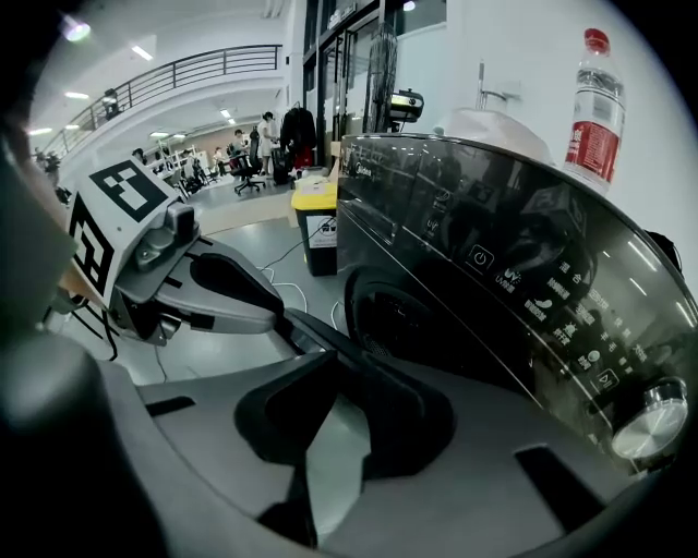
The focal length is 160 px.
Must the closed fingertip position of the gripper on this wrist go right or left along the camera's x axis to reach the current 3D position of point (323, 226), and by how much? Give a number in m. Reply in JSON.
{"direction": "left", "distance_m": 0.149}

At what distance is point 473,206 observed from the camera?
0.324 ft

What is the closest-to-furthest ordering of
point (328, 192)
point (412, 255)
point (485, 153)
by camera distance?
point (485, 153) → point (412, 255) → point (328, 192)

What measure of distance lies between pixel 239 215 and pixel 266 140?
261.8 cm

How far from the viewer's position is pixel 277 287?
1084 millimetres

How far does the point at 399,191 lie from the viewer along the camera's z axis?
0.162m

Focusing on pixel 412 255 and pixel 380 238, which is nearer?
pixel 412 255

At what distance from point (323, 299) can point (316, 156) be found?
299.2cm

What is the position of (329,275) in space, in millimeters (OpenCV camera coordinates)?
(-153, -6, 1189)

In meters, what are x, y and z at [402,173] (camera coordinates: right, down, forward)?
(0.053, -0.105, 0.150)

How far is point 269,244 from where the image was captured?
4.839 feet

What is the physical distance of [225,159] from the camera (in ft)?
10.797

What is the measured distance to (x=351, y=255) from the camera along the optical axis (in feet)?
1.075

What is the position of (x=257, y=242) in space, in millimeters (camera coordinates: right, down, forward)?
(-930, -335, 1512)

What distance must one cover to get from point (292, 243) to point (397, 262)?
1.447m

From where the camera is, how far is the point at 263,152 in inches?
126.92

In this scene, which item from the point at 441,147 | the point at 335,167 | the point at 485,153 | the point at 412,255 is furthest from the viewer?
the point at 335,167

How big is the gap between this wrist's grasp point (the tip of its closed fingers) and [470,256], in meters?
0.121

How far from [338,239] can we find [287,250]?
3.861 ft

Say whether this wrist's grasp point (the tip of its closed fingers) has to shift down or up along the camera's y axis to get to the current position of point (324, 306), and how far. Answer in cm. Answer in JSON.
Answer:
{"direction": "down", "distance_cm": 13.3}

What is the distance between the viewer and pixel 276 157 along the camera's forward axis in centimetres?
323.9

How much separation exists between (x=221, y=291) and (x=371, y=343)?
1.369 feet

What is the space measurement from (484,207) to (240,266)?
0.688ft

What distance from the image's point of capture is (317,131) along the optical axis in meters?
2.407

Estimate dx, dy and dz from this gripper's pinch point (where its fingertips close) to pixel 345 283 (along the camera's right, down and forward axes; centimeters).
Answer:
(-0.8, -3.3, 30.2)

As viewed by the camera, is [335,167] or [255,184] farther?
[255,184]

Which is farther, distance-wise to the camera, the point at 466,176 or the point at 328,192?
the point at 328,192
